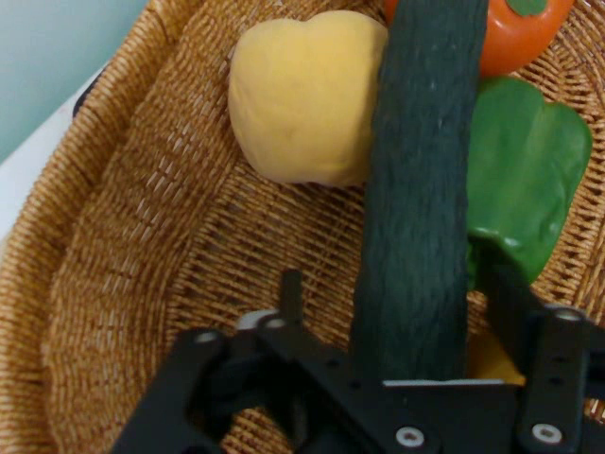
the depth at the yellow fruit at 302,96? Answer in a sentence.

The yellow fruit at 302,96 lies at roughly 21.7 centimeters from the camera.

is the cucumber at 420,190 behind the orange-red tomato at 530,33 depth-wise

nope

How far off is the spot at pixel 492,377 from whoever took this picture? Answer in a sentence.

From the lens, the spot at pixel 492,377 is about 21.1 centimeters away.

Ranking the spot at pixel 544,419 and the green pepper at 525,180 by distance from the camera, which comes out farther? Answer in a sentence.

Of the spot at pixel 544,419 and the green pepper at 525,180, the more remote from the camera is the green pepper at 525,180.

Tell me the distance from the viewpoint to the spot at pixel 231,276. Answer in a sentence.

The distance between the lens and the spot at pixel 231,276 is 27.4 centimeters.

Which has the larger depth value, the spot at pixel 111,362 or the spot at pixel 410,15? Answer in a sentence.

When the spot at pixel 111,362 and the spot at pixel 410,15 are compared by camera distance, the farther is the spot at pixel 111,362.

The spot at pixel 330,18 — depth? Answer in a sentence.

The estimated depth of the spot at pixel 330,18 from the camera is 22.6 centimeters.

